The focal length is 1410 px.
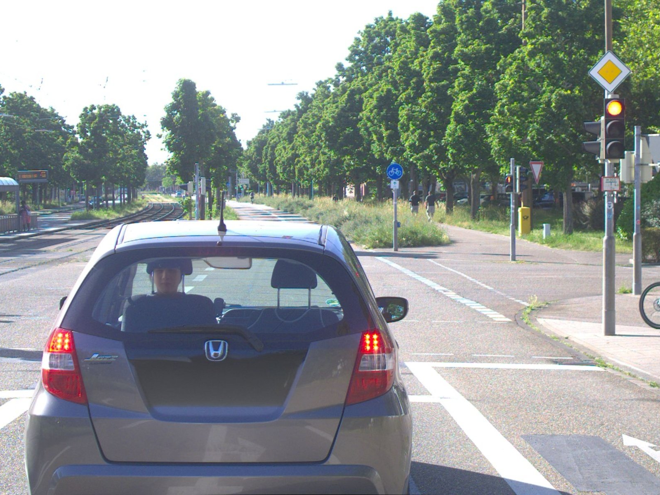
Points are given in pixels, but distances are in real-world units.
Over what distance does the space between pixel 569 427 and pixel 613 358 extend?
5.56 metres

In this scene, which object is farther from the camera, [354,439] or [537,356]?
[537,356]

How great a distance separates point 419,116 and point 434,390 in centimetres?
6392

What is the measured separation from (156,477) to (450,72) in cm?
7185

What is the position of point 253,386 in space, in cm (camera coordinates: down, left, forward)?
(57, 32, 581)

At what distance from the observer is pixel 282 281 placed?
7.19 m

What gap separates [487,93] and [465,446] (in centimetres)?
5677

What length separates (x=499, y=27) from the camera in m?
66.8

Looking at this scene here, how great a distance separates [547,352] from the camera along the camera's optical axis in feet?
56.6

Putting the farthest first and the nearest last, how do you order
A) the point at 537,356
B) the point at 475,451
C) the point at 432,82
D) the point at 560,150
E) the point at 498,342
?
the point at 432,82
the point at 560,150
the point at 498,342
the point at 537,356
the point at 475,451

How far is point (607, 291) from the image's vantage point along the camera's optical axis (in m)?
29.5

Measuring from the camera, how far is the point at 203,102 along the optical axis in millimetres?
56101

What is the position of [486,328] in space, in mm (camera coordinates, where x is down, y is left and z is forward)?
(1166, -2259, 20449)

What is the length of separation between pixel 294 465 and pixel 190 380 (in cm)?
54

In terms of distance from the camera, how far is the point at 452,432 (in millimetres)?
10464

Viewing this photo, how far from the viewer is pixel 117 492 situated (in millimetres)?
5729

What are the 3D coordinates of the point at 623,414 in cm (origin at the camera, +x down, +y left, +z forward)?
(138, -243, 1175)

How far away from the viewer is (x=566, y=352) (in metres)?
17.3

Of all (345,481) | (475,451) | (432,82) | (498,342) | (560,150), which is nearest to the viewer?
(345,481)

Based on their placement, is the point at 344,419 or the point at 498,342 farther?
the point at 498,342

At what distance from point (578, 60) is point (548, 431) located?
4591 centimetres

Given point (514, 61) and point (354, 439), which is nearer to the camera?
point (354, 439)

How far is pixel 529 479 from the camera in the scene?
8.55 m
